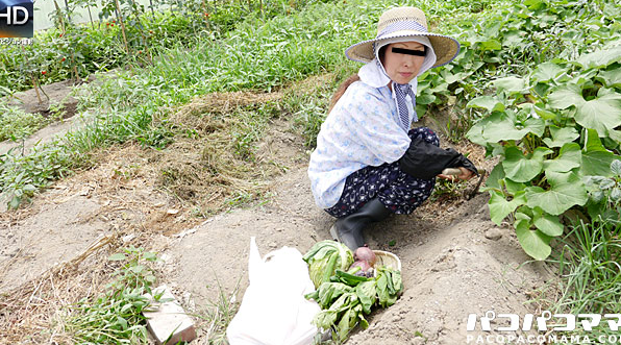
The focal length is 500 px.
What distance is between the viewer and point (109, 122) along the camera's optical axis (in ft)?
12.8

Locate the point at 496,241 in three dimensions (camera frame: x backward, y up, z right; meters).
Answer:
(-2.28, -0.31, 0.85)

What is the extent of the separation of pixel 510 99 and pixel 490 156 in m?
0.42

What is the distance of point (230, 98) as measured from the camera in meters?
4.08

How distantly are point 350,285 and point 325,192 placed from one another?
2.15ft

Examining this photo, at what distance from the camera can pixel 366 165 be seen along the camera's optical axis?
8.84ft

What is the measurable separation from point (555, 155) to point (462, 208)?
2.07 ft

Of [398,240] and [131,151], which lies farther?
[131,151]

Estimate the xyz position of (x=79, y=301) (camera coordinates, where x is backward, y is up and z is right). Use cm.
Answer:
(-225, -58, -104)

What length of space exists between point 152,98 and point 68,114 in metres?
1.47

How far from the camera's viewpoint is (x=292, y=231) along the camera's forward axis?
2.86m

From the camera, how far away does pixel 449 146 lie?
3344 millimetres

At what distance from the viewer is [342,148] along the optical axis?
2648 millimetres

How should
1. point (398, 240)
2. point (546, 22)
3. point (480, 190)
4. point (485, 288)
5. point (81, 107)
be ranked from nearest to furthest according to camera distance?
1. point (485, 288)
2. point (480, 190)
3. point (398, 240)
4. point (546, 22)
5. point (81, 107)

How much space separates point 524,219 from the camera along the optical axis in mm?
2123

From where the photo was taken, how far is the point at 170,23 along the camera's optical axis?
6.53m

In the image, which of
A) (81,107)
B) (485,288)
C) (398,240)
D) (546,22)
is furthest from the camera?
(81,107)

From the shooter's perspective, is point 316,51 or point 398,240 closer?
point 398,240

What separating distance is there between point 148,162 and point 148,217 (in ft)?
2.31

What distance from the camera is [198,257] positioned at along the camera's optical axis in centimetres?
265

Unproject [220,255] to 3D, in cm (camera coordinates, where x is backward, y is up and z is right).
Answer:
(-265, -44, -48)

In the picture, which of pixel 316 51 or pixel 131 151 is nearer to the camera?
pixel 131 151

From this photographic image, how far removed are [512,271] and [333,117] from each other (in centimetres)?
117
